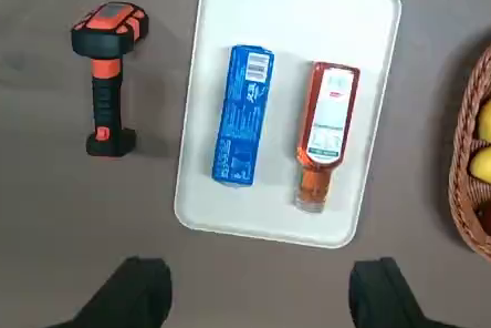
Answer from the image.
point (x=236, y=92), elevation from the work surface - 2 inches
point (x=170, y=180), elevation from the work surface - 0 inches
